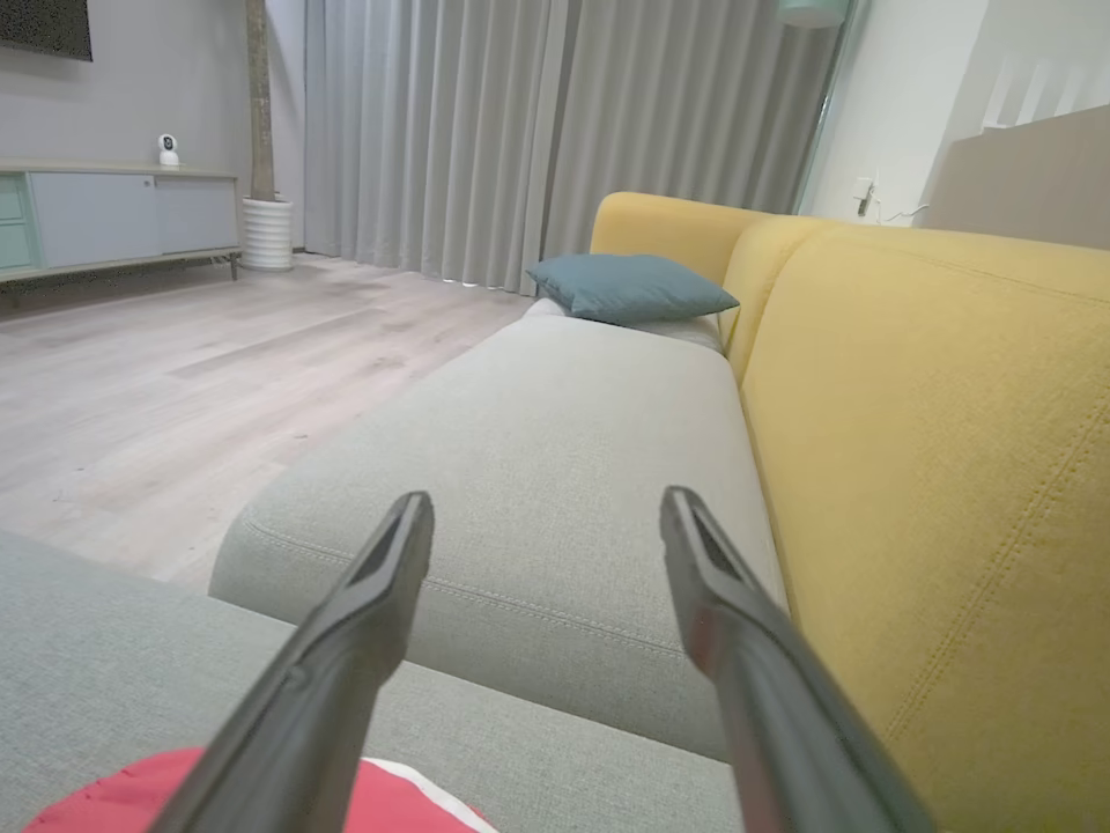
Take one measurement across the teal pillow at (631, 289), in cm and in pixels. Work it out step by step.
Physical span ≈ 49.1 cm
Edges: (542, 289), (722, 289)
Span in pixels = 722 − 542 = 180 px
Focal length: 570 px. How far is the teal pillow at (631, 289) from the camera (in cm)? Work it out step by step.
Depth = focal length × physical span / span in pixels = 570 × 49.1 / 180 = 155.5 cm
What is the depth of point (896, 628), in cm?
40.1
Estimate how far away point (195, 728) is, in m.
0.292
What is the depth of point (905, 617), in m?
0.393
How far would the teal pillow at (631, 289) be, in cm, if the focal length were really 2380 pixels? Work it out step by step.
Depth = focal length × physical span / span in pixels = 2380 × 49.1 / 180 = 649.2 cm
